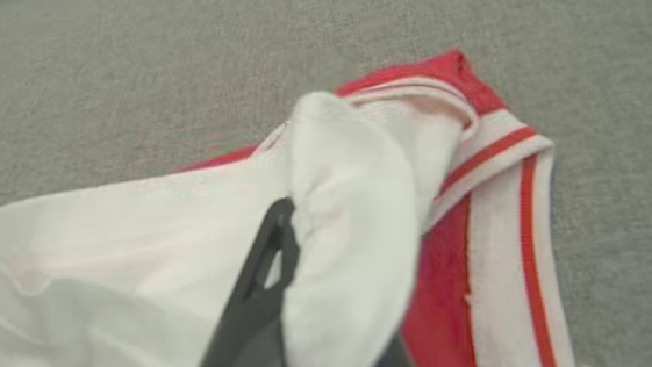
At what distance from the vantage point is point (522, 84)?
18.9cm

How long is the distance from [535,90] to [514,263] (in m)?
0.064

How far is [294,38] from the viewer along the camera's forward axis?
0.772 ft

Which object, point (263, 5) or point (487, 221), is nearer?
point (487, 221)

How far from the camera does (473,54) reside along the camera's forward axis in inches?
7.97

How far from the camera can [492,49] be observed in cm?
20.1

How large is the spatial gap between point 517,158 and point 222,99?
0.116 meters

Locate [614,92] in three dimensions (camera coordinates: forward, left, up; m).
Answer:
(0.178, -0.087, 0.028)

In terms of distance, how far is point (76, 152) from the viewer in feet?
0.773

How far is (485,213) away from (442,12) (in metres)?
0.095

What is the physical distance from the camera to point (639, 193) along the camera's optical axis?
0.158 metres

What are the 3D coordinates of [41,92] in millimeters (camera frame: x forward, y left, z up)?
(271, 141, 45)

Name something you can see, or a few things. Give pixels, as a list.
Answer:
- white sleeve [145,309]

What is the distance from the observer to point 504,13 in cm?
20.9

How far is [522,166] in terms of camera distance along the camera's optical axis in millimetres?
166

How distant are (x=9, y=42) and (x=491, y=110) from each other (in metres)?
0.274
